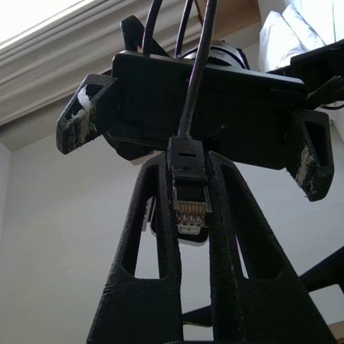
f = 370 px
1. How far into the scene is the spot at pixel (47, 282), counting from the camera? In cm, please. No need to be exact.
Roughly 266 cm
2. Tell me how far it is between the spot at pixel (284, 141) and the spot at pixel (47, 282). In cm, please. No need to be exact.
Roughly 276 cm
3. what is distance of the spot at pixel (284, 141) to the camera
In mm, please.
Roughly 222 mm
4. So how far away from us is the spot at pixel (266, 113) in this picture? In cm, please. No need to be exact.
Roughly 22 cm
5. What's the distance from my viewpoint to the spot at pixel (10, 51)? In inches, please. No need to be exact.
Roughly 127 in
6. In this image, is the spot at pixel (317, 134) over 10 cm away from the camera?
Yes
